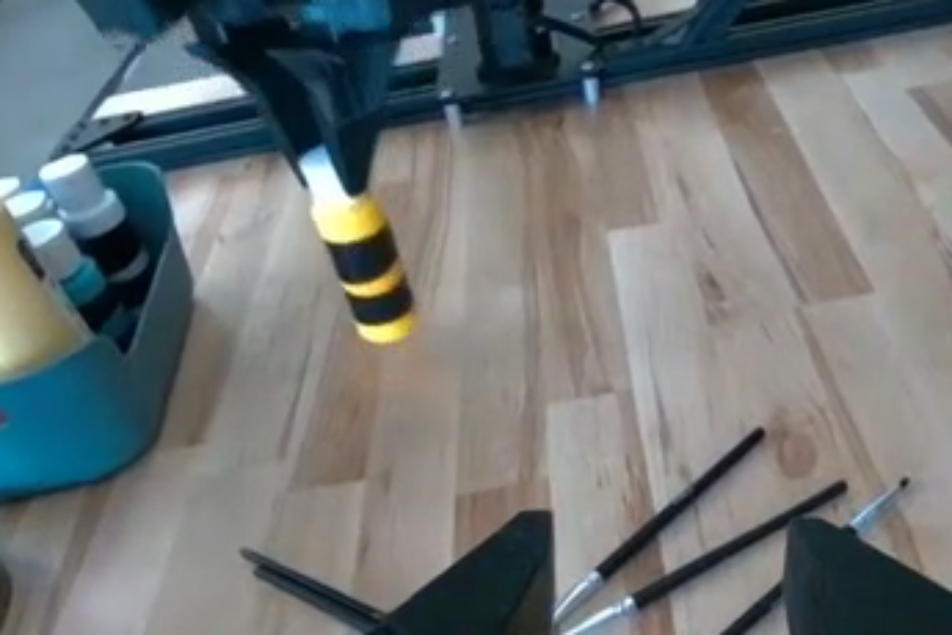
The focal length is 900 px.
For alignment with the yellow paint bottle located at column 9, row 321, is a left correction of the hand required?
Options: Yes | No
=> Yes
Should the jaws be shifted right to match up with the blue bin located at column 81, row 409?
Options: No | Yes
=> No
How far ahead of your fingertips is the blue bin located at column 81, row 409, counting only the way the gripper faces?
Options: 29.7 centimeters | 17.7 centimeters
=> 29.7 centimeters
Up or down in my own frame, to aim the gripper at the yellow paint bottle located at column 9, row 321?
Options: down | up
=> down
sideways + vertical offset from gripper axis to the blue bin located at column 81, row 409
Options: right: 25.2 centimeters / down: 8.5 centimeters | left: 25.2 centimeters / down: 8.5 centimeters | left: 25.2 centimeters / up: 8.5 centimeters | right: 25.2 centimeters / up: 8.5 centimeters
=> left: 25.2 centimeters / down: 8.5 centimeters
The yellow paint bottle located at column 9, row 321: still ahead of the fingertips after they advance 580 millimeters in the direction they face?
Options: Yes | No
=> No
